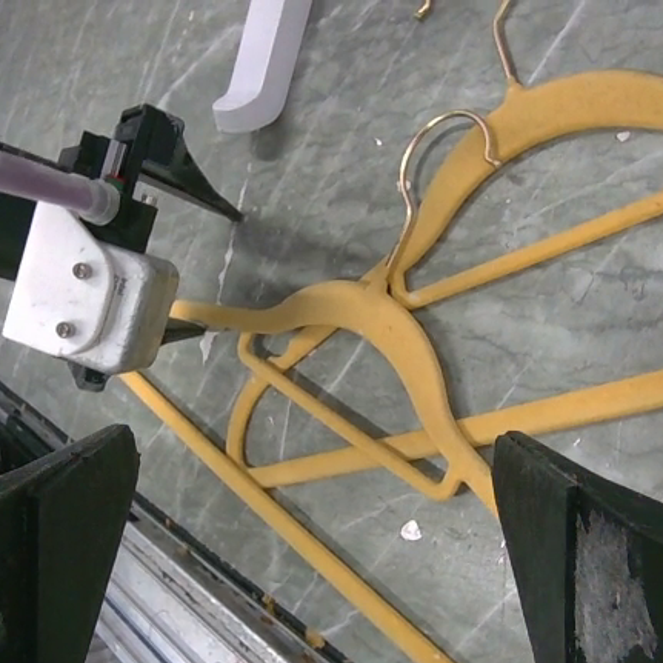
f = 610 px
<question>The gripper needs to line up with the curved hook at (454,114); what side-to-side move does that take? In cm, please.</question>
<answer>Right by 5.5 cm.</answer>
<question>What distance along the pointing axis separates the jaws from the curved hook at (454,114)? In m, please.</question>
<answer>0.177 m.</answer>
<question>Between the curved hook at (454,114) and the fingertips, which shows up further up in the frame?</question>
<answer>The curved hook at (454,114).</answer>
